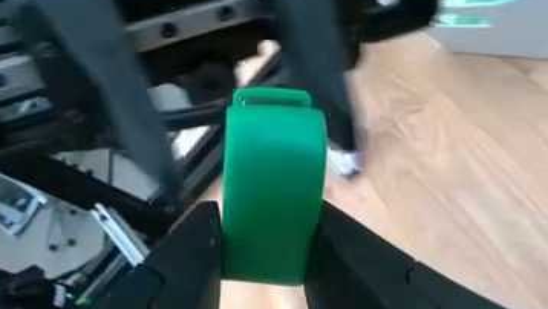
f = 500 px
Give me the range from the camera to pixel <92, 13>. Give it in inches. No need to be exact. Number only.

5

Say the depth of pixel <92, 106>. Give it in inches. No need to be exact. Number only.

6

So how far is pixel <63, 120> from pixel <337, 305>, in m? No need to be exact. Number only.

0.12

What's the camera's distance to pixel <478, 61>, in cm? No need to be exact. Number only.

42

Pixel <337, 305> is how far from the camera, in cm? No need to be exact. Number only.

8

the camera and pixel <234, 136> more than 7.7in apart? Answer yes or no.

no

